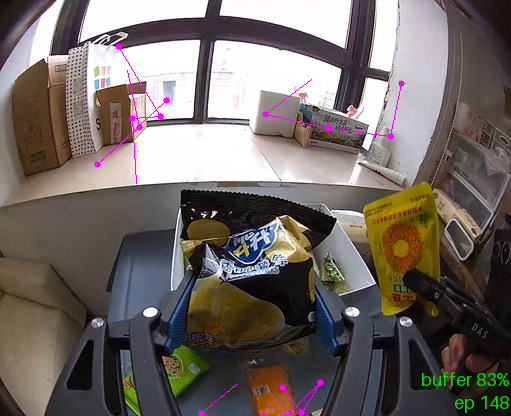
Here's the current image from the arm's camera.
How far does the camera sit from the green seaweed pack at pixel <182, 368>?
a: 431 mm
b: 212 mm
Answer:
b
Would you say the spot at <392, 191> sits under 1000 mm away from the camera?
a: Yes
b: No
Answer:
a
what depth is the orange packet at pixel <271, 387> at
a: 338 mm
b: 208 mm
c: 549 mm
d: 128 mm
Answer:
b
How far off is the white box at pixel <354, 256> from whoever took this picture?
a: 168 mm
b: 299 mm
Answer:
b
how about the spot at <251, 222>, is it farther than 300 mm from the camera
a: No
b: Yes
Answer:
a
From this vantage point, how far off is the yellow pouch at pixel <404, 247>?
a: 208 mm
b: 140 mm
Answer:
b
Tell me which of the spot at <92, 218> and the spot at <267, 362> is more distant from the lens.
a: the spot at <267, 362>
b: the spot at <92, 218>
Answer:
b
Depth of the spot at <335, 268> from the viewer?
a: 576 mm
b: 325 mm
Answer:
b
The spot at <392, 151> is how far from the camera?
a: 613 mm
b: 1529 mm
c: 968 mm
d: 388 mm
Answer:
a
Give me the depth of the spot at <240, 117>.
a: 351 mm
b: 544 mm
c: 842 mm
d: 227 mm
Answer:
c
